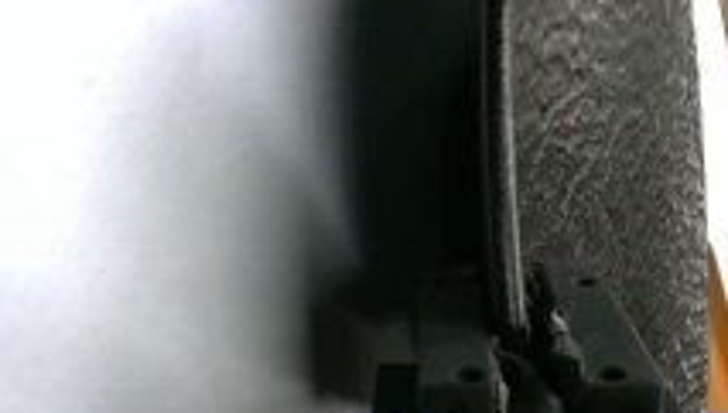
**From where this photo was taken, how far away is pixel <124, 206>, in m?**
0.087 meters

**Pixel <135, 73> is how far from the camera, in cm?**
8.9 centimeters

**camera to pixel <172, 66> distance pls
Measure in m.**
0.094 meters

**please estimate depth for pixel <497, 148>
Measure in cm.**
9.5 centimeters

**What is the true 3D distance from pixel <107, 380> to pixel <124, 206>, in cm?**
1.9 centimeters

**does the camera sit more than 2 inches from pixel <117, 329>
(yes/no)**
yes

